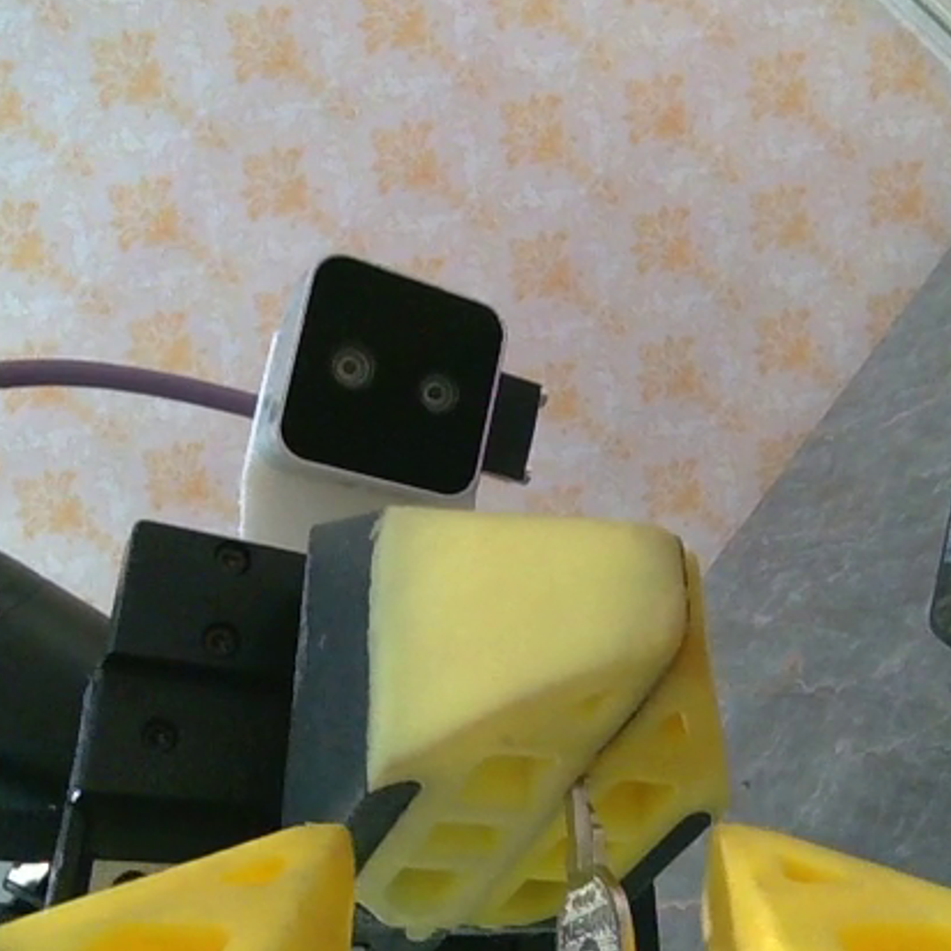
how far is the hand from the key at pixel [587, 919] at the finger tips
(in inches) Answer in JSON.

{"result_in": 0.4}

